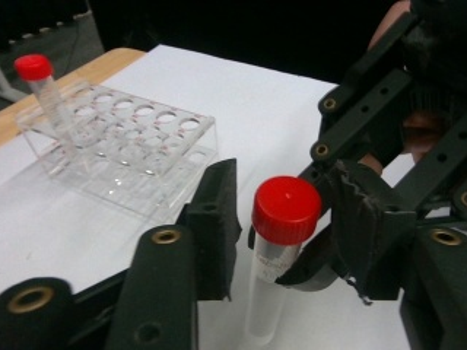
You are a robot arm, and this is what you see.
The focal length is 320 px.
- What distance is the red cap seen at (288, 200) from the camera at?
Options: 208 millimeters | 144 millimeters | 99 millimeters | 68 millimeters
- 99 millimeters
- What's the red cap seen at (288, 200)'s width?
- 21 millimeters.
